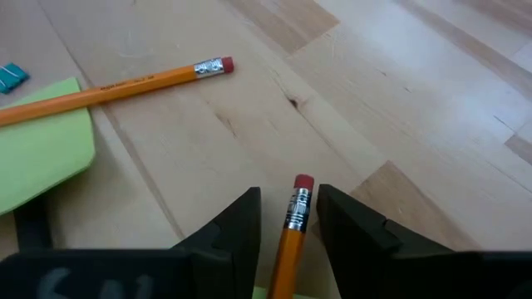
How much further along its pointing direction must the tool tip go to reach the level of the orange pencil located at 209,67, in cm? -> 4.7 cm
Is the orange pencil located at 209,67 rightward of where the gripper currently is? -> no
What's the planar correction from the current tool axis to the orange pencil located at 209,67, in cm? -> 4.0 cm to the left, then 4.9 cm up
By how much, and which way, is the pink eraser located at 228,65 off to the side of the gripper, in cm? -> 3.1 cm to the left
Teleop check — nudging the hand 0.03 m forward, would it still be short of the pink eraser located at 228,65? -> yes
